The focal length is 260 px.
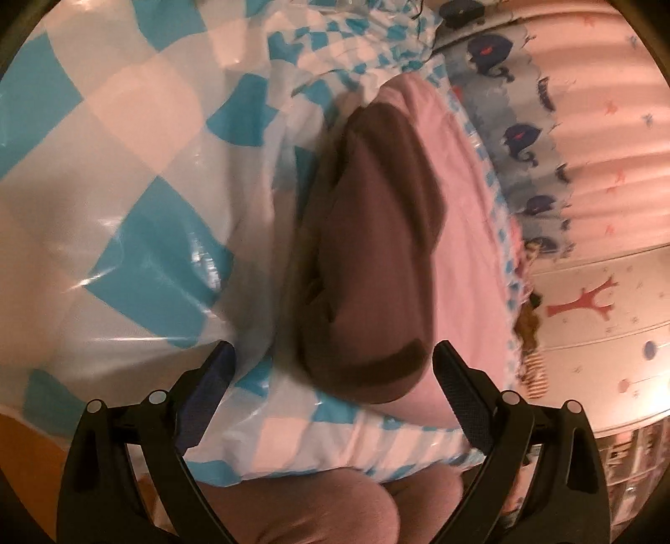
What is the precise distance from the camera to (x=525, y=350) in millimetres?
1224

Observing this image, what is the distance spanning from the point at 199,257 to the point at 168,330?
3.2cm

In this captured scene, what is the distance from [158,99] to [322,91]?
14.7 centimetres

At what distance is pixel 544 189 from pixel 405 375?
1433mm

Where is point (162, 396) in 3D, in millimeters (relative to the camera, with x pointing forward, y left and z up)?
(65, 57, -41)

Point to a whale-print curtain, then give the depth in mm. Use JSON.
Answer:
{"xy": [522, 138], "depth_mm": 839}

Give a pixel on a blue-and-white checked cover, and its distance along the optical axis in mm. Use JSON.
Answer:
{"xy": [126, 167], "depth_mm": 66}

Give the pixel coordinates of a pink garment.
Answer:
(457,268)

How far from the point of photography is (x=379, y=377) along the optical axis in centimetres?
11.0

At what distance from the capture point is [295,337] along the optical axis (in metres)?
0.130

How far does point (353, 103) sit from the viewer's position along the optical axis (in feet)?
0.740

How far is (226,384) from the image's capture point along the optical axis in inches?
3.67

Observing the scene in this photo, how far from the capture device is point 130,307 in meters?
0.072

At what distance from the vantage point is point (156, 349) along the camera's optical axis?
8.0 cm

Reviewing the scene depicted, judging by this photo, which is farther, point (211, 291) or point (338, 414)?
point (338, 414)

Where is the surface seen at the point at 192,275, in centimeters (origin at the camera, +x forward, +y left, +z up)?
(9.2, 5.6, -0.1)

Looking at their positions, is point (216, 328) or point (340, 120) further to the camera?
point (340, 120)

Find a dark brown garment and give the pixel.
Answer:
(368, 260)

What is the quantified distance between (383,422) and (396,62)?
65.8 centimetres

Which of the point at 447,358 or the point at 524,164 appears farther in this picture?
the point at 524,164

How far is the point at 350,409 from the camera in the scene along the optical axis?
0.158 meters
